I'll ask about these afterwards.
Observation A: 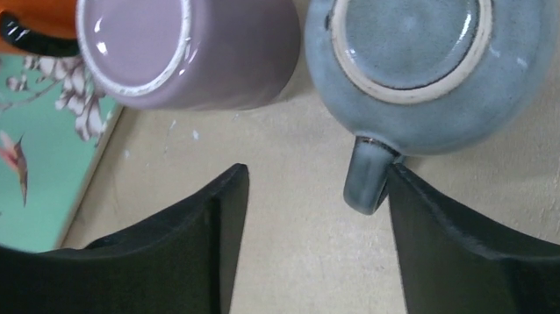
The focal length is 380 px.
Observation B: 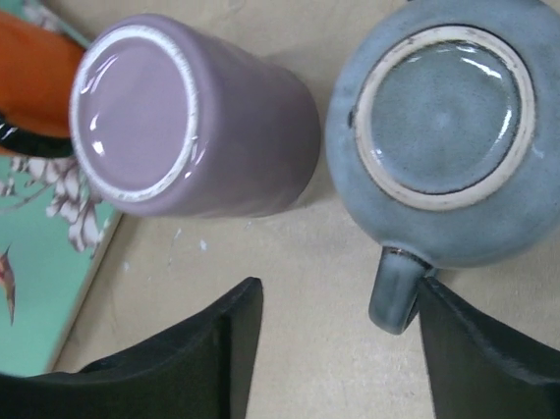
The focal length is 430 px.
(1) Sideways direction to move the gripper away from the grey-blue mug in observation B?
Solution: left
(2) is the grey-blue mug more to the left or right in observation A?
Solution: right
